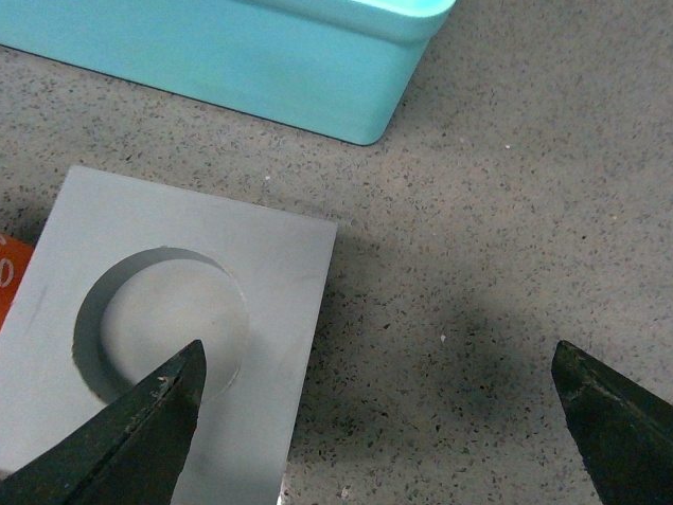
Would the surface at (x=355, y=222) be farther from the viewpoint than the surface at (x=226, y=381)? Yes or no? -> yes
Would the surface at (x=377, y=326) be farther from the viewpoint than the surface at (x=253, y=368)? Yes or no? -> yes
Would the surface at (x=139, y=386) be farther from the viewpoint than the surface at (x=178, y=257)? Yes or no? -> no
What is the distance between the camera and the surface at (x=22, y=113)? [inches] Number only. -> 9
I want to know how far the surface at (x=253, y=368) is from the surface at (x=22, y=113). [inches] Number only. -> 8
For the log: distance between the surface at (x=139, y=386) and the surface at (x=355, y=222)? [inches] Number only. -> 6
